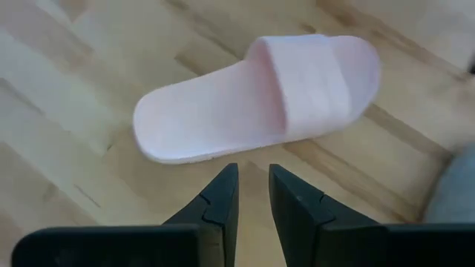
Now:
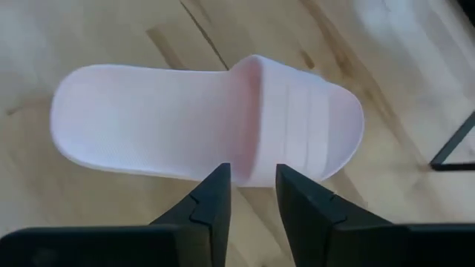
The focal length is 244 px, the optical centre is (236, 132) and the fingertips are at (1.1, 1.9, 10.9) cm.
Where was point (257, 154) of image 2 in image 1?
[287, 115]
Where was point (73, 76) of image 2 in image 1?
[139, 106]
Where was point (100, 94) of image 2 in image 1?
[161, 111]
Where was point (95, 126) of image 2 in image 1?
[168, 134]
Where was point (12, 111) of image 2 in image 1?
[109, 146]
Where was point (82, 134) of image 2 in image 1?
[162, 142]
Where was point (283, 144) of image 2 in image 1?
[307, 99]
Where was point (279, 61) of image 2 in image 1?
[280, 34]
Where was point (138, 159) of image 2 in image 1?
[205, 145]
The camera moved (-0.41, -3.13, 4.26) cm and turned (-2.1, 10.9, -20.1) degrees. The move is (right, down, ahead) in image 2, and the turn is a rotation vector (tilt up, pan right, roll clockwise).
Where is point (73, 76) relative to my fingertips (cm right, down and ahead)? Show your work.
Match in image 1: (139, 106)
Lens distortion: small, but there's too little parallax to triangulate reliably
Depth ≈ 16.3 cm
Right of the camera = (x - centre x) * depth / focal length = (73 - 236) * 16.3 / 244 = -10.9 cm
Down from the camera = (y - centre y) * depth / focal length = (76 - 132) * 16.3 / 244 = -3.7 cm
From the fingertips = (right, down, depth) - fingertips = (-10.9, -3.7, 16.3) - (1.1, 1.9, 10.9) = (-12.0, -5.6, 5.4) cm
Between the fingers? no
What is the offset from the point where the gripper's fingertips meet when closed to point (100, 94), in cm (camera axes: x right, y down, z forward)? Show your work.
Match in image 1: (161, 111)
Lens distortion: small
Corrected for the turn = (161, 111) rotated by (2.1, -10.9, 20.1) degrees = (122, 65)
Disparity in y = 65 - 94 = -29 px
Pixels from centre = 65 - 132 = -67 px
Depth = (focal length * move down - pixels from centre * move ahead) / disparity = (244 * (-3.13) - (-67) * 4.26) / (-29) = (-763.72 - (-285.42)) / (-29) = -478.3 / (-29) = 16.5 cm
Right of the camera = (x - centre x) * depth / focal length = (100 - 236) * 16.5 / 244 = -9.2 cm
Down from the camera = (y - centre y) * depth / focal length = (94 - 132) * 16.5 / 244 = -2.6 cm
From the fingertips = (right, down, depth) - fingertips = (-9.2, -2.6, 16.5) - (1.1, 1.9, 10.9) = (-10.3, -4.5, 5.6) cm
Between the fingers? no
